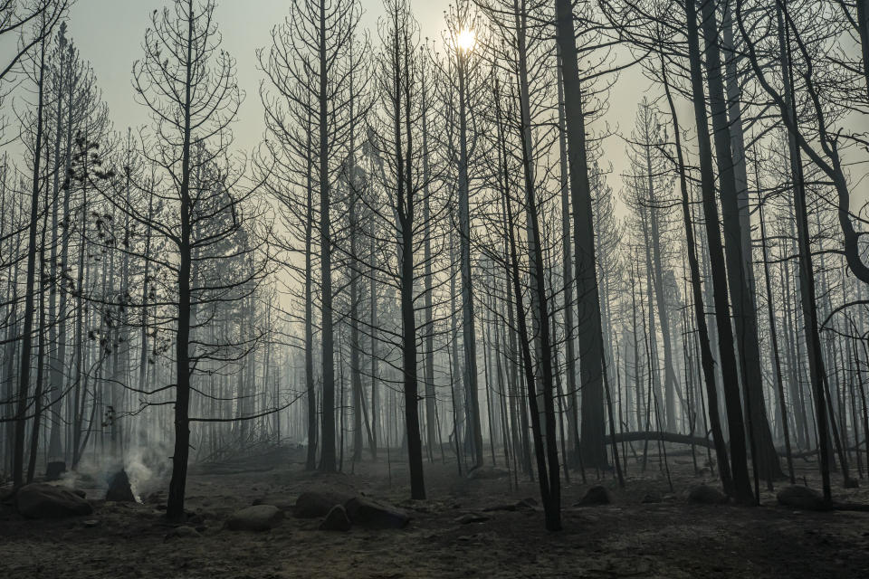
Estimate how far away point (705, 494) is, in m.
5.83
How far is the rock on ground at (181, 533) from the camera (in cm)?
528.9
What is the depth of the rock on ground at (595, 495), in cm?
600.0
